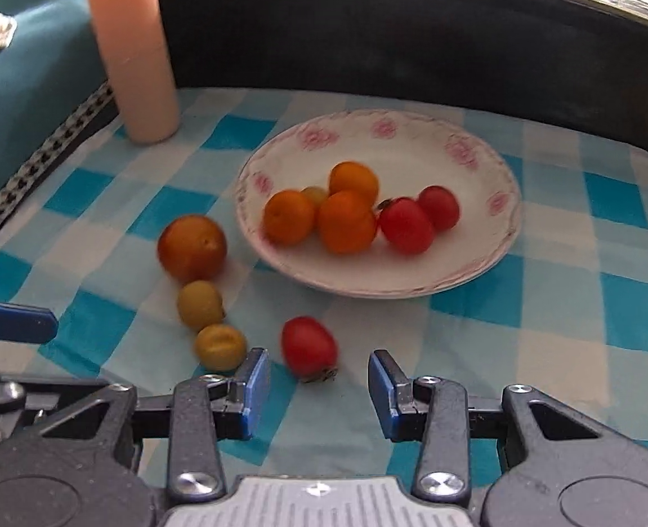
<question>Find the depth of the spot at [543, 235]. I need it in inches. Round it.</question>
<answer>10 inches</answer>
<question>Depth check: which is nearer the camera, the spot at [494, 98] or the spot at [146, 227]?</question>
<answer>the spot at [146, 227]</answer>
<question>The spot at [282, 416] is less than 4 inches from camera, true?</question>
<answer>no</answer>
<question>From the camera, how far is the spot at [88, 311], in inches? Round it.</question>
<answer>10 inches</answer>
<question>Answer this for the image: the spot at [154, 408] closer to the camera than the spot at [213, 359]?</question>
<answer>yes</answer>
